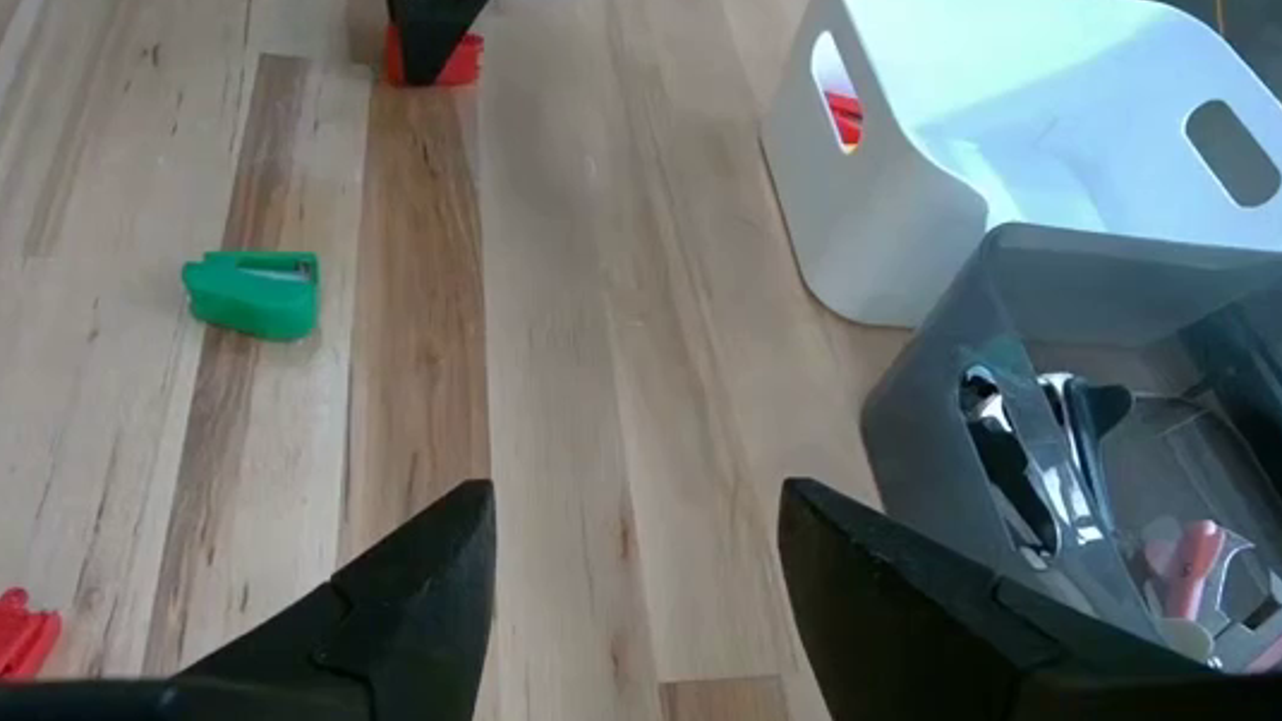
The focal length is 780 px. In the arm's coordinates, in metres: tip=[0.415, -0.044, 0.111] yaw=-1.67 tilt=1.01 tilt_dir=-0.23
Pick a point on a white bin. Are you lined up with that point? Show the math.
White bin: at (1031, 85)
Where the gripper would land if lowered straight down: (525, 709)
Error right in the picture: about 0.224 m
Error up in the picture: about 0.281 m
Picture right, in the arm's axes = (cos(yaw), sin(yaw)) = (cos(-1.67), sin(-1.67)) = (-0.099, -0.995)
Picture up, in the arm's axes = (-sin(yaw), cos(yaw)) = (0.995, -0.099)
Move = error right * picture right + error up * picture up = 0.224 * (-0.099, -0.995) + 0.281 * (0.995, -0.099) = (0.257, -0.251) m
New position = tip + move = (0.415, -0.044) + (0.257, -0.251) = (0.672, -0.295) m
Distance to move = sqrt(0.257^2 + (-0.251)^2) = 0.359 m
Lined up (within 0.02 m)? 0.359 >= 0.02, so no
